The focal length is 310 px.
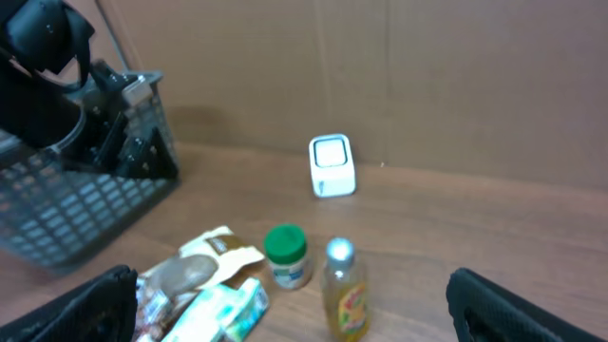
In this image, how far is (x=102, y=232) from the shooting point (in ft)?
2.058

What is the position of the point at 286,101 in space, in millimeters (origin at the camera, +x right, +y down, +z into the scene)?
(-37, -173, 786)

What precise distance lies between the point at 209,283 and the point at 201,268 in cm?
3.4

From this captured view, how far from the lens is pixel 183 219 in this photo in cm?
69.1

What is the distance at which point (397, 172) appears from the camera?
2.343 ft

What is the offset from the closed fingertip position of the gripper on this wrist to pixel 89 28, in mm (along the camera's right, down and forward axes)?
(-201, -168, 195)

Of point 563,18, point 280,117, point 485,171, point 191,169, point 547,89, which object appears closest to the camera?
point 563,18

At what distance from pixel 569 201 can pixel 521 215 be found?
0.318ft

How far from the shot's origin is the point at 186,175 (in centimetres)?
86.1

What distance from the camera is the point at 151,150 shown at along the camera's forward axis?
0.354 m

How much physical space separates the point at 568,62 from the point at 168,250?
77.9cm

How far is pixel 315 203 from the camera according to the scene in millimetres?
667

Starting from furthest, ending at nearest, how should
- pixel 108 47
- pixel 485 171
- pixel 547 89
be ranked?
pixel 108 47, pixel 485 171, pixel 547 89

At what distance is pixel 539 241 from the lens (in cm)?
49.5

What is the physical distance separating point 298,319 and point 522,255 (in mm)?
364

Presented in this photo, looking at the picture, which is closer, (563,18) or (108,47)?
(563,18)

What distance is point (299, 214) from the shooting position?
64.8 centimetres

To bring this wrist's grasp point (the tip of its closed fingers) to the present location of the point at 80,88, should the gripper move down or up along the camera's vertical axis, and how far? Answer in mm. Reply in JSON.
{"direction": "up", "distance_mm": 121}

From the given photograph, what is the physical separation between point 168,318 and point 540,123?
2.325ft

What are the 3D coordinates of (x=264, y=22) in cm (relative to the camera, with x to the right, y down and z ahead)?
(-8.3, -33.3, 69.6)

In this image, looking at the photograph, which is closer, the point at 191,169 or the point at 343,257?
the point at 343,257

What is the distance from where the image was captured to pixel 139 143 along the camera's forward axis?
0.335 metres

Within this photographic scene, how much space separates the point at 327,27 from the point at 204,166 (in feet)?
1.662

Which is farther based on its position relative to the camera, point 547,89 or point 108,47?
point 108,47

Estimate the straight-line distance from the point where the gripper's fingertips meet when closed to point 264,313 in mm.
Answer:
420

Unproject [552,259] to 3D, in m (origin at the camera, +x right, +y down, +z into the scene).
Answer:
(0.383, 0.139, 0.464)

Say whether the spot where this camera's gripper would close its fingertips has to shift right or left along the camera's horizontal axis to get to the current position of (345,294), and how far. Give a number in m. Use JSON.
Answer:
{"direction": "right", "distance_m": 0.051}
